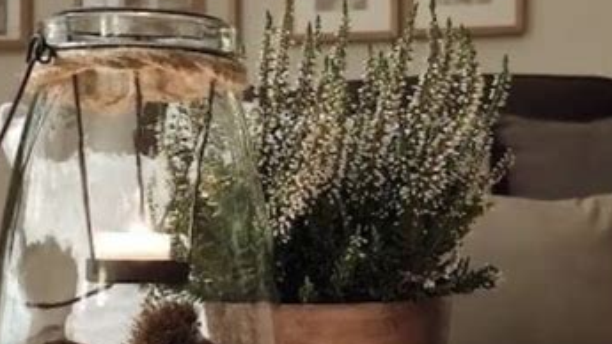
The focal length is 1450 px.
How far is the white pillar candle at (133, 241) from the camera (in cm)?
74.7
